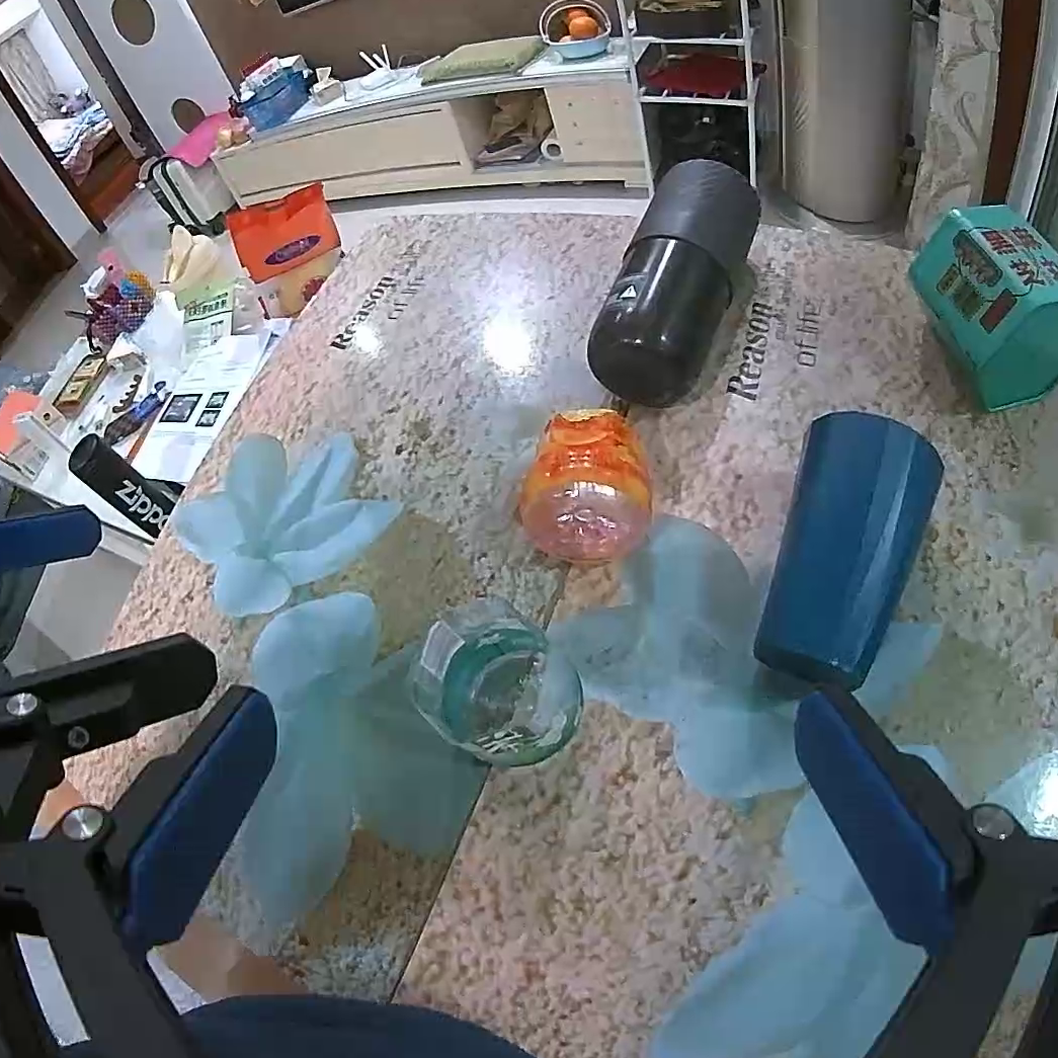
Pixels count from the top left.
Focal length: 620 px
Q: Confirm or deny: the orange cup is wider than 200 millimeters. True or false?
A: False.
